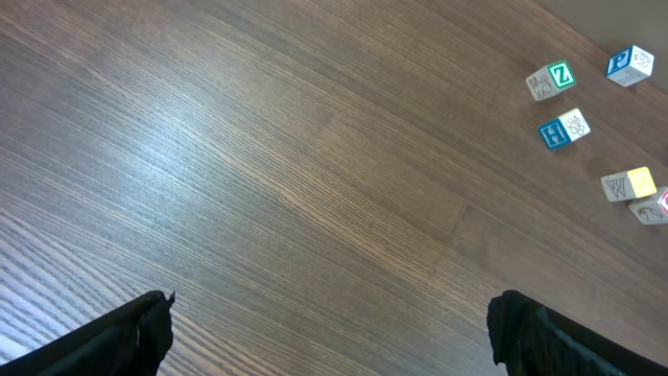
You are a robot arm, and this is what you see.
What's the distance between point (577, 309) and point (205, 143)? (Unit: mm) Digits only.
405
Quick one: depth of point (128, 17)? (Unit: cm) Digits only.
31.4
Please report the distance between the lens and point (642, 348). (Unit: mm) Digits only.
352
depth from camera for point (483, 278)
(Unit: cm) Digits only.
33.2
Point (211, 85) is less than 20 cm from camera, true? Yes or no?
no
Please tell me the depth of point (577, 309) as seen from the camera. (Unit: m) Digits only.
0.346
